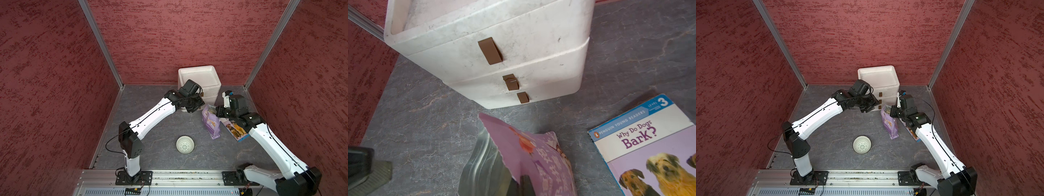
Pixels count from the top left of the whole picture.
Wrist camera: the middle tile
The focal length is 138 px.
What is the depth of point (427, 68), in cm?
22.4
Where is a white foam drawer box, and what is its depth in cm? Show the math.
Location: (495, 38)
Endpoints: (390, 46), (587, 46)
Size in pixels = 587 - 390 = 197 px
True size ~ 27.2 cm
Distance = focal length * true size / size in pixels = 138 * 27.2 / 197 = 19.1 cm
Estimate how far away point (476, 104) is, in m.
0.420
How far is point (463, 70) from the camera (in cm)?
23.1
